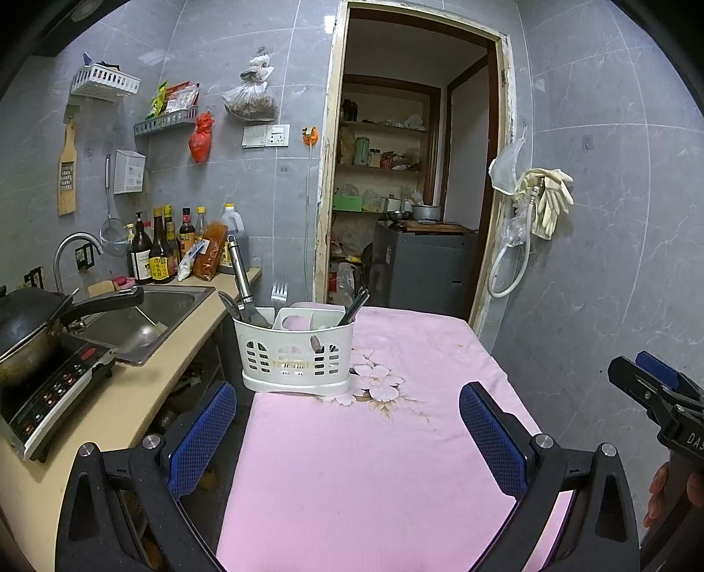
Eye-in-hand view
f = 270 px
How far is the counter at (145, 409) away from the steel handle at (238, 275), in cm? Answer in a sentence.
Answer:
I get 27.1 centimeters.
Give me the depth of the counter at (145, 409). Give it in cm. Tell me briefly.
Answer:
Approximately 31.7 centimeters.
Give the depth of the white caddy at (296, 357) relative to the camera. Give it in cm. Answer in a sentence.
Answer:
It's 39.0 centimeters away.
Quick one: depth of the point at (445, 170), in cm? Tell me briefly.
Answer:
183.5 centimeters.
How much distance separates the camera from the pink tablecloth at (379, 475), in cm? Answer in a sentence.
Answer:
It's roughly 29.5 centimeters from the lens.
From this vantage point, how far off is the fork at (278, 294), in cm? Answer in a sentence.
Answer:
The fork at (278, 294) sits about 43.3 centimeters away.
